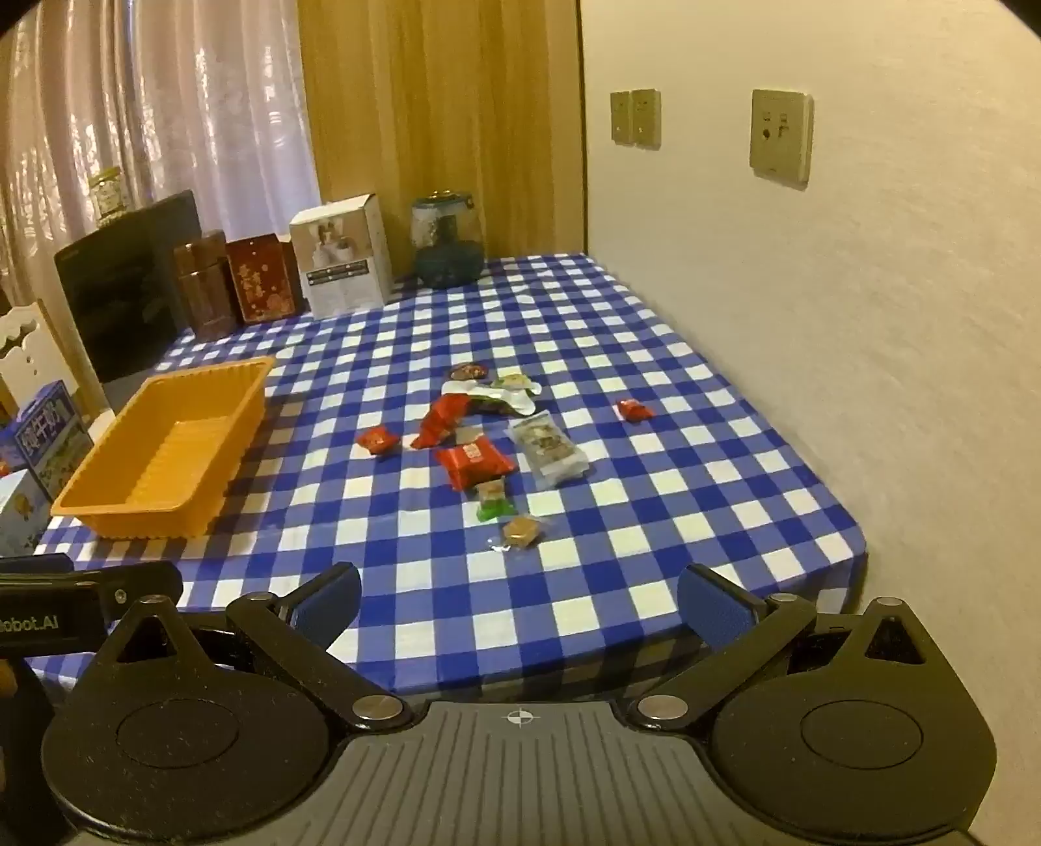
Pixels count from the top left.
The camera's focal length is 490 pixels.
<question>Which would take more copies to span the length of a table: the red bag @ [475, 462] or the brown canister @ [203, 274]? Answer in JSON.</question>
<answer>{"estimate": "the red bag"}</answer>
<question>If a spotlight crossed the photo starting at the right edge, would it light the orange plastic tray @ [157, 474] before or after lighting the centre? Answer in JSON.</question>
<answer>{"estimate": "after"}</answer>
<question>Splitting the image down the middle, would the left piece hold less or more of the brown canister than the right piece? Answer in JSON.</question>
<answer>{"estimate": "more"}</answer>
